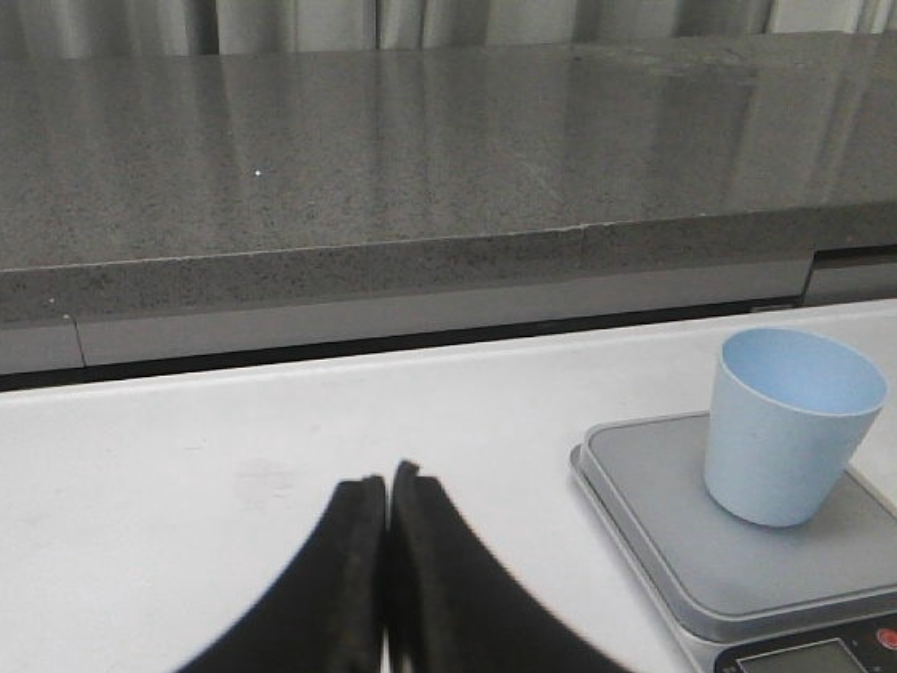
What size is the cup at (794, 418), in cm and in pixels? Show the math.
Real size ≈ 9.8 cm
Opposite edges: (773, 525), (811, 333)
Size in the image = sqrt((811 - 773)^2 + (525 - 333)^2) = 196 px
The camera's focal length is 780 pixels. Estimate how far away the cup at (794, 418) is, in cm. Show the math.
Depth = focal length * real size / size in the image = 780 * 9.8 / 196 = 39.0 cm
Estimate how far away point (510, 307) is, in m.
0.625
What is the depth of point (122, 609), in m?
0.409
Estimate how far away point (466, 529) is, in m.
0.101
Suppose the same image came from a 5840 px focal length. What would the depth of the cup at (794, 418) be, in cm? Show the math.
Depth = focal length * real size / size in the image = 5840 * 9.8 / 196 = 292.0 cm
